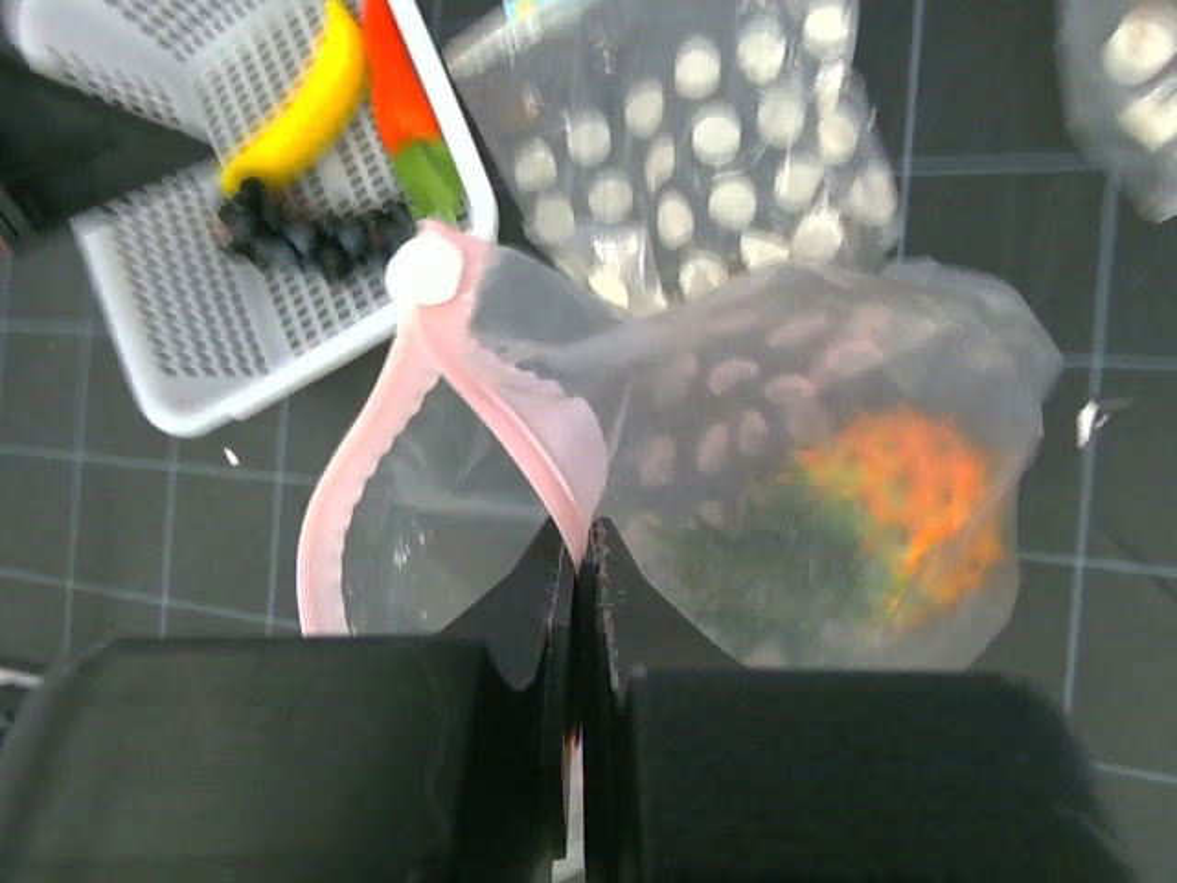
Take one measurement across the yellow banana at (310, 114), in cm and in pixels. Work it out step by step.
Actual size ~ 4.3 cm
Edges: (285, 99), (340, 133)
Size in pixels = sqrt((340 - 285)**2 + (133 - 99)**2) = 65 px
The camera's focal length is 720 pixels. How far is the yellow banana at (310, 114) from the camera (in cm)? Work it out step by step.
Depth = focal length * actual size / size in pixels = 720 * 4.3 / 65 = 47.6 cm
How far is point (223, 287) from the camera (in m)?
0.507
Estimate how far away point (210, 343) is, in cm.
47.4
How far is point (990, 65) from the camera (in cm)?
40.4
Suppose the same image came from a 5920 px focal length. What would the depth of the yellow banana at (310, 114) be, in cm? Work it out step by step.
Depth = focal length * actual size / size in pixels = 5920 * 4.3 / 65 = 391.6 cm
